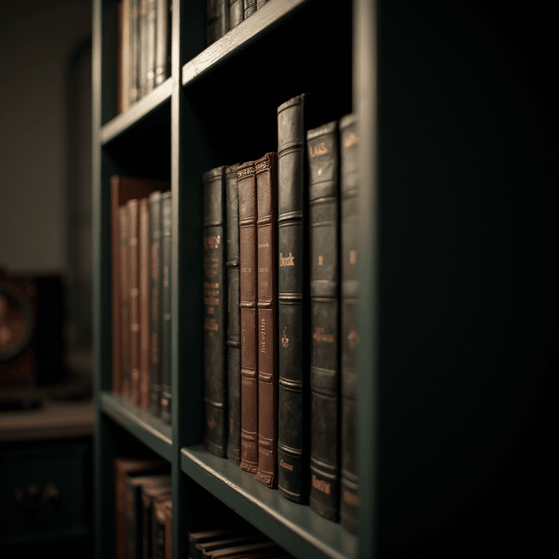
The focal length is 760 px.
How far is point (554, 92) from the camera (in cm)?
43.4
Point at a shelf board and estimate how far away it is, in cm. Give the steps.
Pixel: (137, 112)
Opposite edges: (100, 139), (172, 85)
Size in the image = √((172 − 100)² + (139 − 85)²) = 90 px
Real size ≈ 7.8 cm
Depth = focal length × real size / size in the image = 760 × 7.8 / 90 = 65.9 cm
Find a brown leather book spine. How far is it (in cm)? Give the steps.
Pixel: (268, 318)
Opposite edges: (268, 155), (268, 486)
Size in the image = 486 − 155 = 331 px
Real size ≈ 22.0 cm
Depth = focal length × real size / size in the image = 760 × 22.0 / 331 = 50.5 cm
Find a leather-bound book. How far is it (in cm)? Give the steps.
Pixel: (349, 319)
Opposite edges: (349, 114), (349, 530)
Size in the image = 530 − 114 = 416 px
Real size ≈ 23.6 cm
Depth = focal length × real size / size in the image = 760 × 23.6 / 416 = 43.1 cm
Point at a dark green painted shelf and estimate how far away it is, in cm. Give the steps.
Pixel: (138, 423)
Opposite edges: (100, 394), (171, 449)
Size in the image = √((171 − 100)² + (449 − 394)²) = 90 px
Real size ≈ 7.7 cm
Depth = focal length × real size / size in the image = 760 × 7.7 / 90 = 65.0 cm
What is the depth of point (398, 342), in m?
0.391
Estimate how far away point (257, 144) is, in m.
0.645
